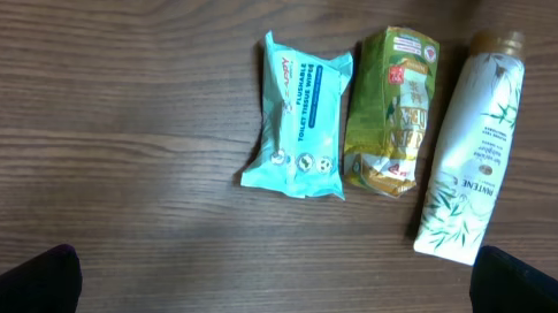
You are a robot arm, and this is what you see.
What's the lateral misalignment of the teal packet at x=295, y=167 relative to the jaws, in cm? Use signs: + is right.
2.0
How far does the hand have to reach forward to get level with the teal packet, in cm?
17.3
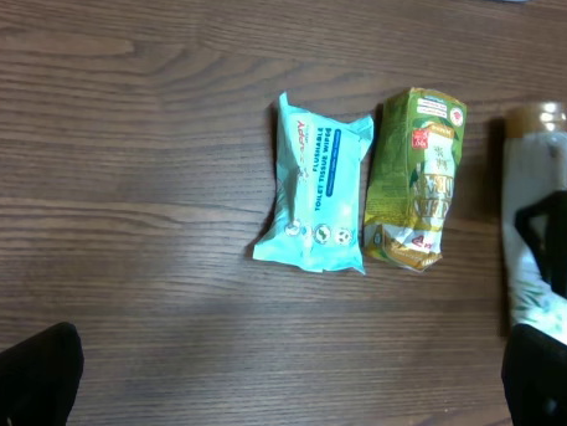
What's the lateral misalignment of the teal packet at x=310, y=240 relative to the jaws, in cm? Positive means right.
1.8
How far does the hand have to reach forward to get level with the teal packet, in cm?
17.3
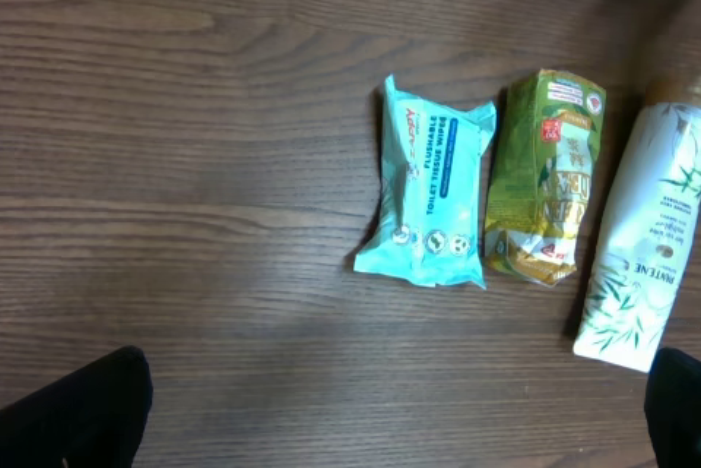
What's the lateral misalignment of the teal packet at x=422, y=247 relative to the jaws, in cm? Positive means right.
2.0
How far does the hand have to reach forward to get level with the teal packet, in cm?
17.3
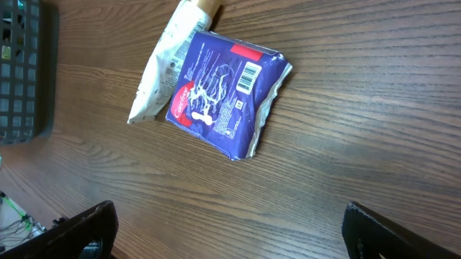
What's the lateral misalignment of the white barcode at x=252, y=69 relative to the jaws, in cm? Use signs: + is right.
2.5
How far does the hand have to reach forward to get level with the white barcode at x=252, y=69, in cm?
18.5
